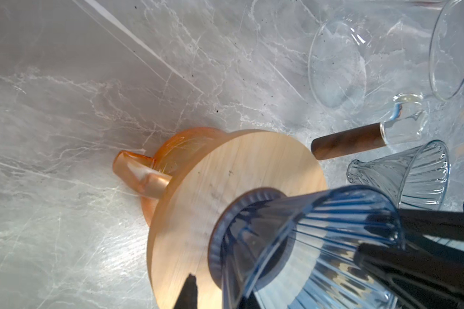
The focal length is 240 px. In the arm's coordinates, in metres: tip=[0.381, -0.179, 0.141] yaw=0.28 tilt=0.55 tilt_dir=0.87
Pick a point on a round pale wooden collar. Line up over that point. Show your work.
Round pale wooden collar: at (216, 194)
Going straight down, the gripper lands at: (188, 252)
Offset right in the picture: about 0.016 m
Offset up in the picture: about 0.026 m
Picture right, in the arm's axes = (cos(yaw), sin(yaw)) = (cos(0.28), sin(0.28)) = (0.961, 0.276)
Picture up, in the arm's axes = (-sin(yaw), cos(yaw)) = (-0.276, 0.961)
Move = offset right * picture right + offset up * picture up = 0.016 * (0.961, 0.276) + 0.026 * (-0.276, 0.961) = (0.008, 0.029) m
Target = tip + move = (0.381, -0.179) + (0.008, 0.029) = (0.389, -0.150) m
Length of the move = sqrt(0.008^2 + 0.029^2) = 0.030 m
Lined up to begin with (within 0.02 m)? 0.030 >= 0.02, so no
